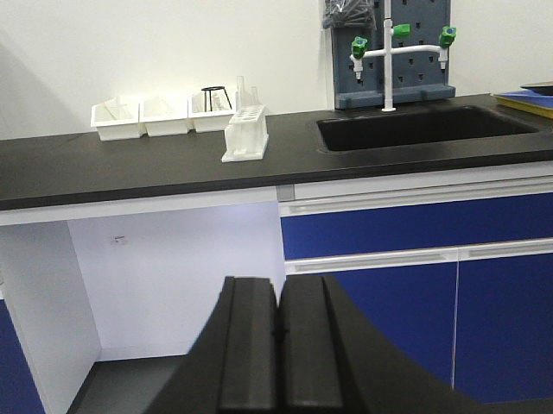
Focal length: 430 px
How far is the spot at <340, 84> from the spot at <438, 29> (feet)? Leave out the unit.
1.2
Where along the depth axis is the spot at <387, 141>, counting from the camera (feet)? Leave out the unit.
4.6
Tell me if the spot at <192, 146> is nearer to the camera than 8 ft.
yep
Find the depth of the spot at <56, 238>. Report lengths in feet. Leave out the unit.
4.0
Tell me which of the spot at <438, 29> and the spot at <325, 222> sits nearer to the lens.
spot at <325, 222>
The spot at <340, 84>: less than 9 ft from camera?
yep
